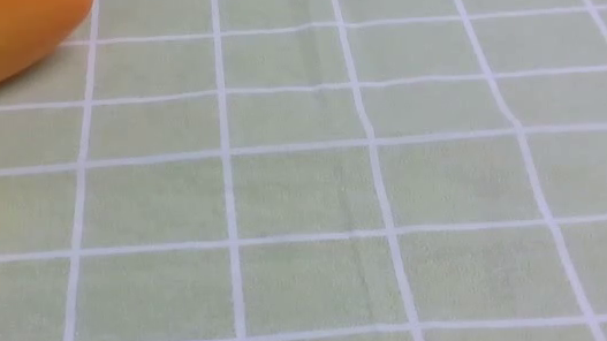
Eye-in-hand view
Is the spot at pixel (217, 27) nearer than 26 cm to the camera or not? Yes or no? no
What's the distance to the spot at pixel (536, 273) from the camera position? 30.7 cm
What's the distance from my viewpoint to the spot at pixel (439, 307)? 29.7 cm
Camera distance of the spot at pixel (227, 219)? 32.5 cm
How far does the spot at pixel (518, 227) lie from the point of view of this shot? 32.2 cm
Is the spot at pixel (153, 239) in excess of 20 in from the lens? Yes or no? no
